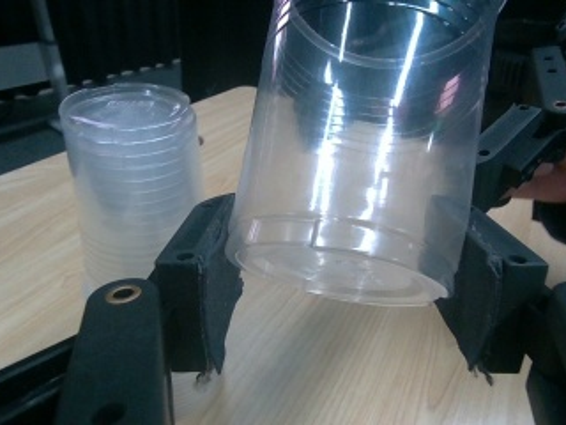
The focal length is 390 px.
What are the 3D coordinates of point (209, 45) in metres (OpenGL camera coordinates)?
(-0.279, 0.638, -1.474)

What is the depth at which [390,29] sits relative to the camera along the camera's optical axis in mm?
73

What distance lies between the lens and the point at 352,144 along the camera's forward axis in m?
0.072

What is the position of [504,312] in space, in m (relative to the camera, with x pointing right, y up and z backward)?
(0.043, -0.019, -0.072)

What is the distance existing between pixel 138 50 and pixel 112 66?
0.204 meters

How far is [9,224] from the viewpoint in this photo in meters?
0.365

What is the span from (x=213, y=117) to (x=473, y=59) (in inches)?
21.94

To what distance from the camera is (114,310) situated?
6.7 centimetres

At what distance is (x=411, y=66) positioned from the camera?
0.073 meters

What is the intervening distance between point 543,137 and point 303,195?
0.097 m

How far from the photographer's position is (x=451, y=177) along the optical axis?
0.076m

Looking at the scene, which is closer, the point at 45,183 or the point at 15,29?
the point at 45,183

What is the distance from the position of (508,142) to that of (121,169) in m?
0.131

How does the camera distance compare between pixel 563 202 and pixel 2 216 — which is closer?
pixel 563 202

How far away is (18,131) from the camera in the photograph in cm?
170.6

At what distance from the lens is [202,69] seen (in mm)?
1537

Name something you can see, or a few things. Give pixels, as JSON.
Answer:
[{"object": "single clear plastic cup", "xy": [365, 151]}]
